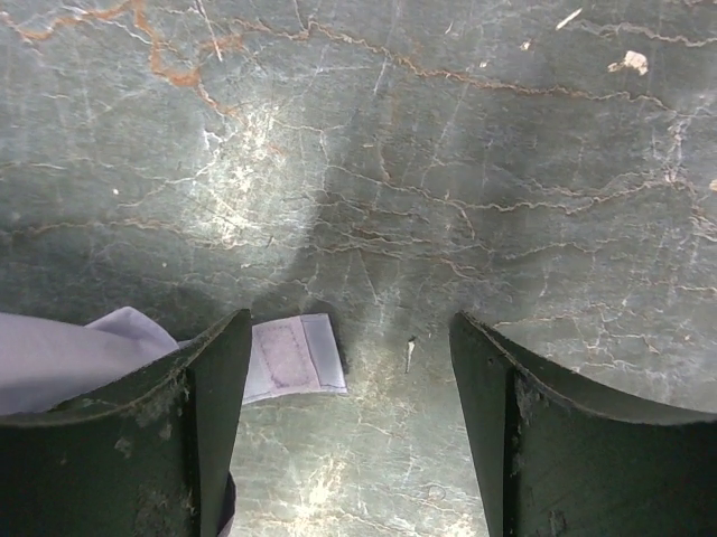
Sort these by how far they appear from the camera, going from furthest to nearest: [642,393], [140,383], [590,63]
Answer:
1. [642,393]
2. [590,63]
3. [140,383]

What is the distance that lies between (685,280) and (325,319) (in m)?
0.121

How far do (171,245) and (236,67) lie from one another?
0.063 meters

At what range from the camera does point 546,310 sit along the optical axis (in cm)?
15.0

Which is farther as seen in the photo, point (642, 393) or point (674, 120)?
point (642, 393)

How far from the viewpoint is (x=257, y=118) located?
0.452ft

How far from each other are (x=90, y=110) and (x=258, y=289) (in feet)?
0.261

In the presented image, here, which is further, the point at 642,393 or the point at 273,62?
the point at 642,393

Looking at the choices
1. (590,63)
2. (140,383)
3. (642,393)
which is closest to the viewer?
(140,383)

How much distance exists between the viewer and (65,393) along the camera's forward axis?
11.7 cm

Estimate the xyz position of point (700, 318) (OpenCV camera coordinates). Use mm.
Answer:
(116, 16, 147)

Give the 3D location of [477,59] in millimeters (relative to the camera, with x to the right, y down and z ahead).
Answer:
(36, -62, 128)

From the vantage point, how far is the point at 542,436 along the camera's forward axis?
78 millimetres

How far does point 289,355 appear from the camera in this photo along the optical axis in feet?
0.530

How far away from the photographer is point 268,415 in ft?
0.559

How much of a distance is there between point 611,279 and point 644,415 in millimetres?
95

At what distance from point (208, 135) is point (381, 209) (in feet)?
0.198

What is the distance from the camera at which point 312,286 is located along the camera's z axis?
0.153m

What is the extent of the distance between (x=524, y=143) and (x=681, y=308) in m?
0.078

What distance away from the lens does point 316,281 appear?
6.00 inches

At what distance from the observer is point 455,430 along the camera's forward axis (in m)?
0.166

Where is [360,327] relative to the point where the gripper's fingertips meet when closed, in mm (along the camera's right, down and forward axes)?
(3, 3, 7)

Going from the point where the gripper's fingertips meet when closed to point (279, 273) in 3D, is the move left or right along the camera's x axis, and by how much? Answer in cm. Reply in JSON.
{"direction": "left", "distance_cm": 2.5}

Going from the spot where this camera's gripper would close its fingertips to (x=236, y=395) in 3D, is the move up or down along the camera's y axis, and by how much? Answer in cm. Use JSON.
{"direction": "down", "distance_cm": 2.0}

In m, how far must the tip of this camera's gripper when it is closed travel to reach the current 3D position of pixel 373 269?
0.020

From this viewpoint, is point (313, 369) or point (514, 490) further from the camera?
point (313, 369)

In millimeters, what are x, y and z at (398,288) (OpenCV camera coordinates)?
(14, 6, 151)
